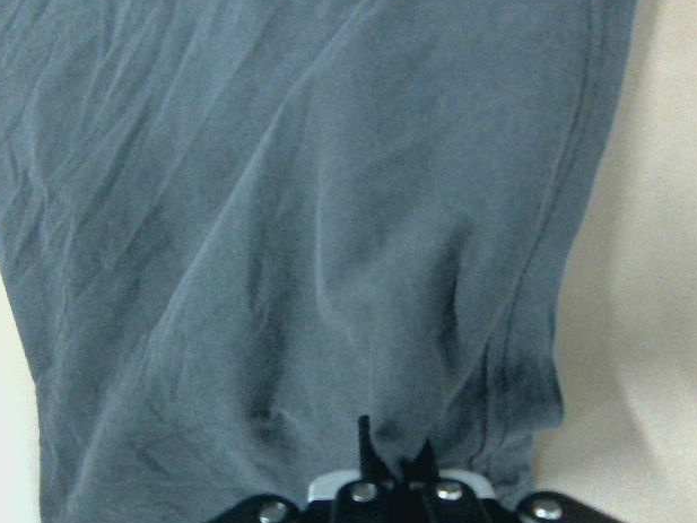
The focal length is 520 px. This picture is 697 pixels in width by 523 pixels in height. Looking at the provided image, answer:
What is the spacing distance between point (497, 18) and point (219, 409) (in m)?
0.19

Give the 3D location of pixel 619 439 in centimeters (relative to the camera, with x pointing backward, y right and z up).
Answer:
(-16.7, 8.7, -5.7)

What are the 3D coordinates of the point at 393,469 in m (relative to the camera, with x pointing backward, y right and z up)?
(-0.140, 0.012, -0.056)

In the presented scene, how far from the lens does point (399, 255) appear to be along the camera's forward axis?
175 mm

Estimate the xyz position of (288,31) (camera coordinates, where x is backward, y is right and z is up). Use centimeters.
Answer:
(-21.5, -2.5, 9.5)

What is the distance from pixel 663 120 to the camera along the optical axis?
0.513 feet

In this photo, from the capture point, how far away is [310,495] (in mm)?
118

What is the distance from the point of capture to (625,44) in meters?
0.16

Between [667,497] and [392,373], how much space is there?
9.5 cm

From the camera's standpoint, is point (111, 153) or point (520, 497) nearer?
point (520, 497)

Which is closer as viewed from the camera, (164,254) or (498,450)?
(498,450)

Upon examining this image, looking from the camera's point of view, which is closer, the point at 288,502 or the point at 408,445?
the point at 288,502

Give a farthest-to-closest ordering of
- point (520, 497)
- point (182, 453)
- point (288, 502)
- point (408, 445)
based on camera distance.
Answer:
1. point (182, 453)
2. point (520, 497)
3. point (408, 445)
4. point (288, 502)

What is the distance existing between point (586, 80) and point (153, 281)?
8.40 inches

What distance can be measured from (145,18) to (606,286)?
0.820ft

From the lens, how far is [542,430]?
0.593 ft

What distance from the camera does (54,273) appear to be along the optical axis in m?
0.29

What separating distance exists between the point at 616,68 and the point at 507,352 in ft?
0.32

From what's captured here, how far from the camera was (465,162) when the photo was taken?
0.17 meters

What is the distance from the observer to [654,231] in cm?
15.9

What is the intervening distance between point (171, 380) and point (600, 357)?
18.3 cm

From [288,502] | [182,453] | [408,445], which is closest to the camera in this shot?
[288,502]

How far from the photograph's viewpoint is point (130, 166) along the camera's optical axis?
0.27 m
